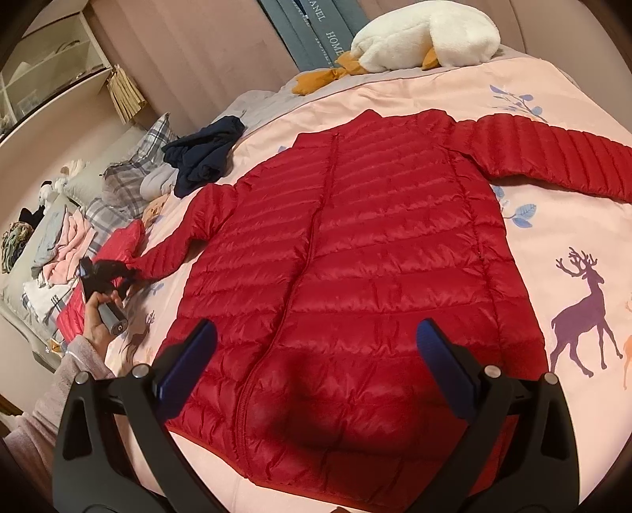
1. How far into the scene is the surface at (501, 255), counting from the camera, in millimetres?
Around 155 millimetres
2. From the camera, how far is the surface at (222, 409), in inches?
Around 5.9 inches
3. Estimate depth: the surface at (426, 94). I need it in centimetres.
Around 44.2 centimetres
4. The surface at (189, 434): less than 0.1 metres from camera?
No
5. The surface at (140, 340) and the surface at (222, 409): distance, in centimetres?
Around 31.5 centimetres
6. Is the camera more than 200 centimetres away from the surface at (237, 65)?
No
